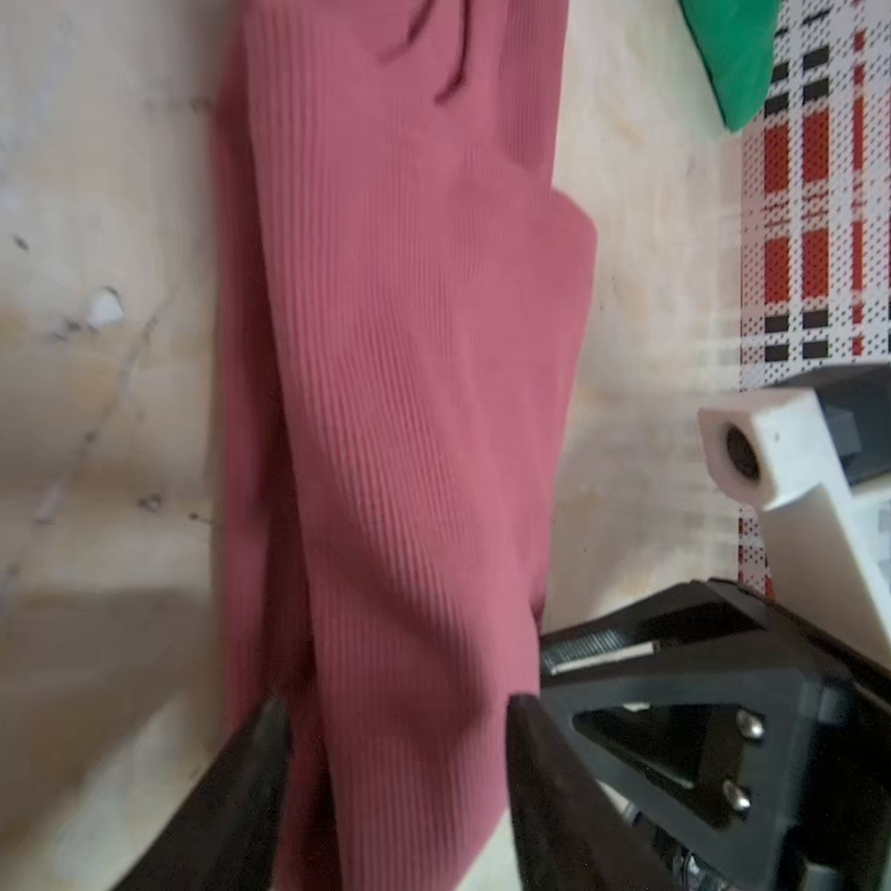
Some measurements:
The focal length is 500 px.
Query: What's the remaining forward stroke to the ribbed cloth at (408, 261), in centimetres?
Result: 5.7 centimetres
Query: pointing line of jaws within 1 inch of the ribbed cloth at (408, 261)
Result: no
